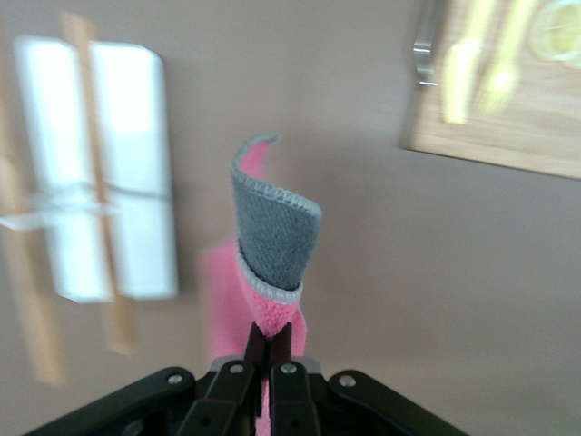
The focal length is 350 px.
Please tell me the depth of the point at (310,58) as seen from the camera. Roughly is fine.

0.34 metres

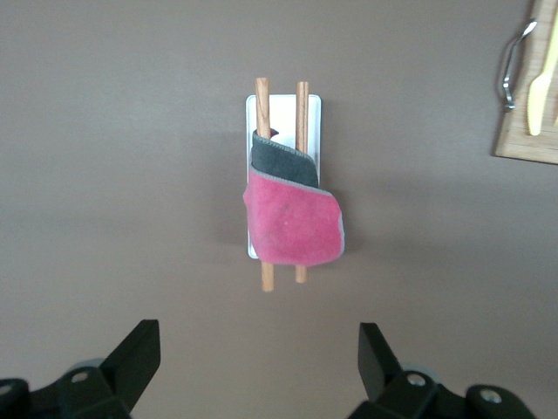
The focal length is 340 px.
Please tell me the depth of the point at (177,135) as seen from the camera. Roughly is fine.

0.50 metres

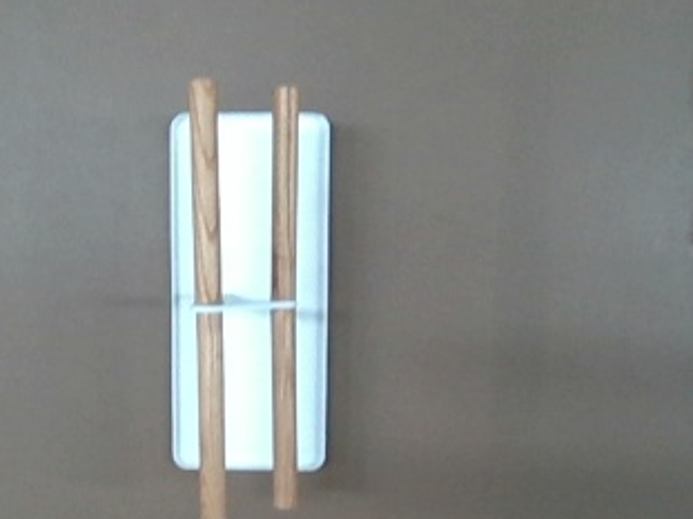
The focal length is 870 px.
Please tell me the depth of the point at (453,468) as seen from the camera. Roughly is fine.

0.60 metres

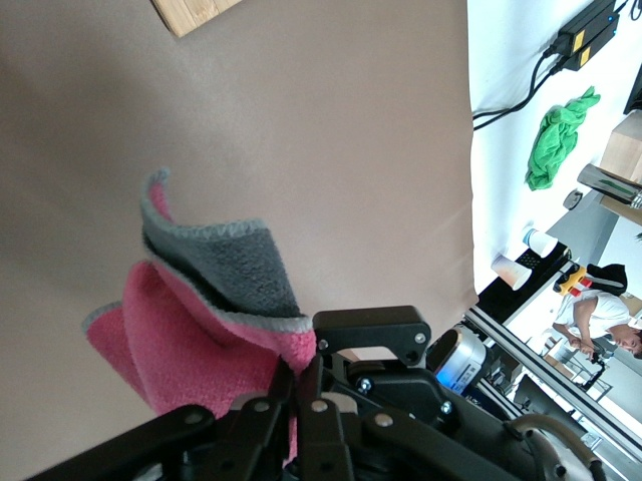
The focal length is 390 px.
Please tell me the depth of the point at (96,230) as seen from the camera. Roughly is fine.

0.38 metres

